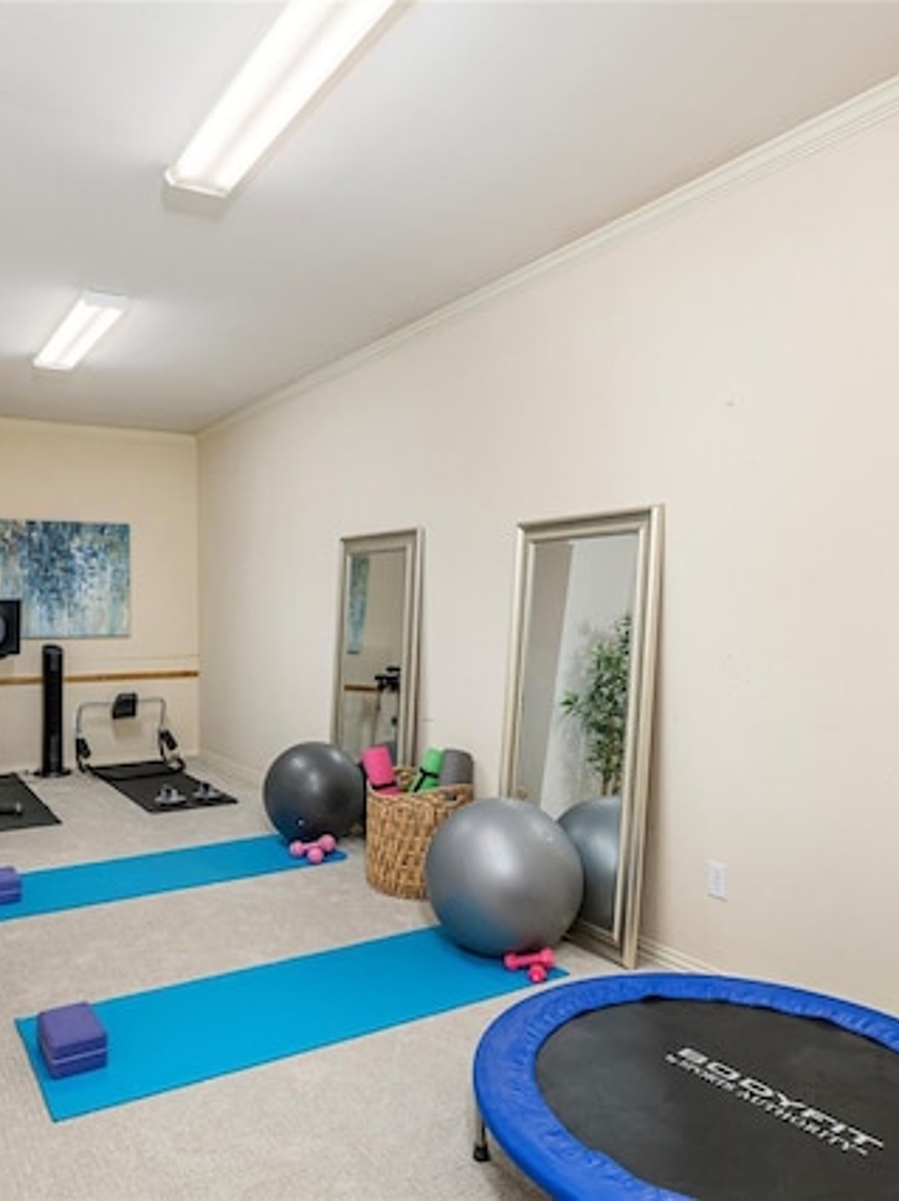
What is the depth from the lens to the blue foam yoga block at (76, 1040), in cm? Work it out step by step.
Edges: (64, 1005), (82, 1073)
Real size across the view: about 20.2 cm
Size in pixels = sqrt((82 - 64)^2 + (1073 - 1005)^2) = 70 px
Focal length: about 900 px
Distance = focal length * real size / size in pixels = 900 * 20.2 / 70 = 259.7 cm
